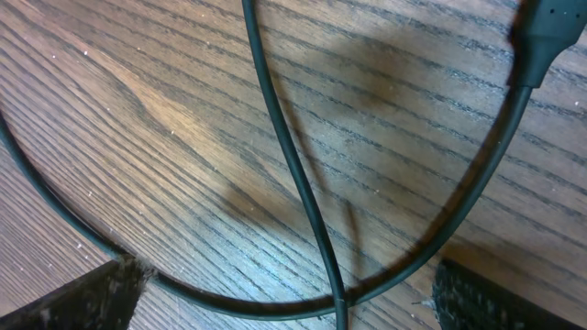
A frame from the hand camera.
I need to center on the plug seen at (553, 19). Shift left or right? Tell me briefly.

My answer: right.

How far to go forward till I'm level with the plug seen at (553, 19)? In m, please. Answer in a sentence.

It's 0.010 m.

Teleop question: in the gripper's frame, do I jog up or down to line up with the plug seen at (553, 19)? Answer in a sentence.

Go up.

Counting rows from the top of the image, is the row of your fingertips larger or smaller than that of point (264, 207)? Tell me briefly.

The row number is larger for the fingertips.

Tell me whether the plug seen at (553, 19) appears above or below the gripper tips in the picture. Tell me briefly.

In the picture, the plug seen at (553, 19) is above the gripper tips.

